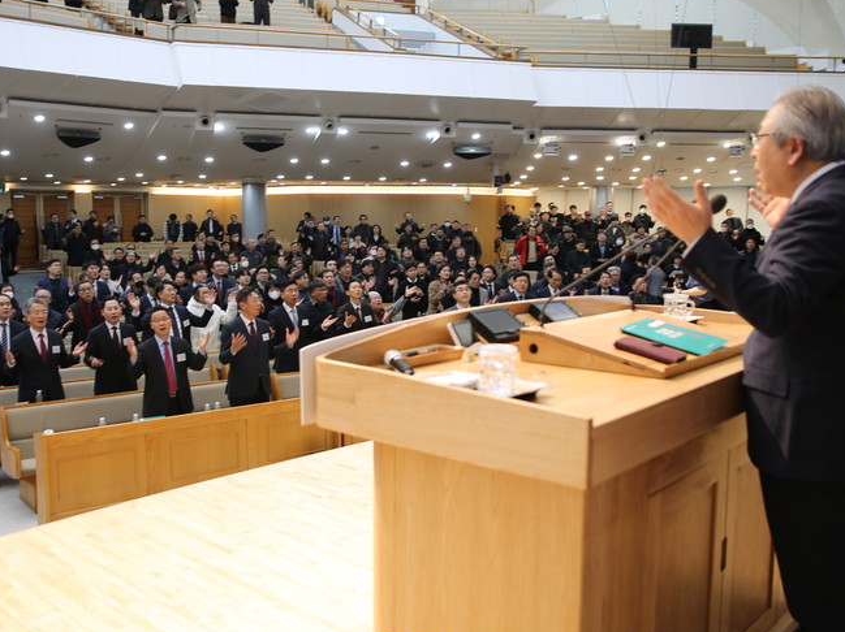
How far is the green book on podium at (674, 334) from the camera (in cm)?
180.9
